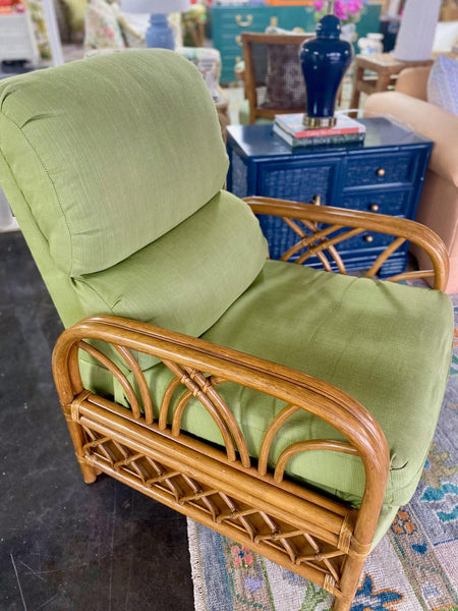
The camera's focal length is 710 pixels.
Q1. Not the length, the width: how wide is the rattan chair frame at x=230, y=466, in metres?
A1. 0.66 metres

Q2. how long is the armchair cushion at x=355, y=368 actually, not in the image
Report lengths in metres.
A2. 0.73 metres

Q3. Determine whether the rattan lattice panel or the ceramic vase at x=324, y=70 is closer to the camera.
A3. the rattan lattice panel

